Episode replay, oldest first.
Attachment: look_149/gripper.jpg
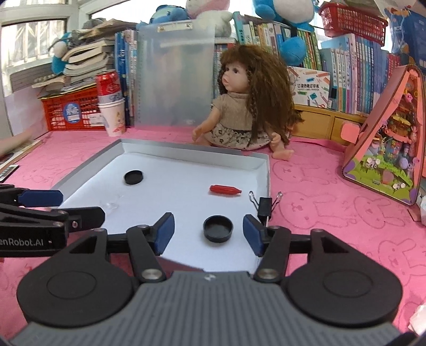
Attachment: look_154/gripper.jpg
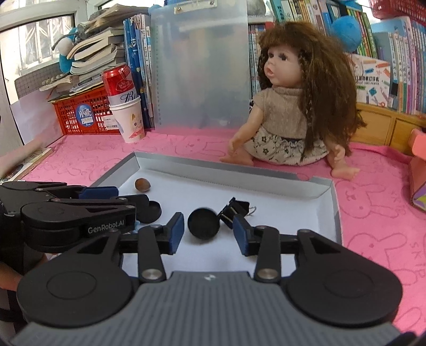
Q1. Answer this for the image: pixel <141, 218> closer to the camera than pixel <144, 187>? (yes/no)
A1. yes

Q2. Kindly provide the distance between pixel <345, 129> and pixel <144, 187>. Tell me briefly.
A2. From pixel <345, 129> to pixel <144, 187> it is 30.0cm.

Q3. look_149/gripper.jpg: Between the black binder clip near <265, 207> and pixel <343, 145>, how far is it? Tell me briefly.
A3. Pixel <343, 145> and the black binder clip near <265, 207> are 35.6cm apart.

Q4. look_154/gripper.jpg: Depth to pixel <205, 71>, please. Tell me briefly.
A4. Pixel <205, 71> has a depth from the camera of 37.7cm.

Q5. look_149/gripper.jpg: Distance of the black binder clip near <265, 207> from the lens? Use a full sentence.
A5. The distance between the lens and the black binder clip near <265, 207> is 21.2cm.

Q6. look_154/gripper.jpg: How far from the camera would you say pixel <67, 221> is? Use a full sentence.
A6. From where the picture was taken, pixel <67, 221> is about 8.5cm away.

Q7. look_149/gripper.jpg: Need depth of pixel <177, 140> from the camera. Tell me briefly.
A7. Pixel <177, 140> appears at a camera distance of 46.6cm.

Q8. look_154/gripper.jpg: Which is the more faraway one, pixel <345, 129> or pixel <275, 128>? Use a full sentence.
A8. In terms of distance to the camera, between pixel <345, 129> and pixel <275, 128> the larger belongs to pixel <275, 128>.

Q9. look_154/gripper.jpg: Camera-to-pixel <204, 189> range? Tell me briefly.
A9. Measured from the camera, pixel <204, 189> is 26.4cm away.

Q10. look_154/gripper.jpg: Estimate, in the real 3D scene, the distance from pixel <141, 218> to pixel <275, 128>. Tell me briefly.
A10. The distance separating pixel <141, 218> and pixel <275, 128> is roughly 23.7cm.

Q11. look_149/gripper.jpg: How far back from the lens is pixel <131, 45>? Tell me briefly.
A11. From the lens, pixel <131, 45> is about 43.9cm away.

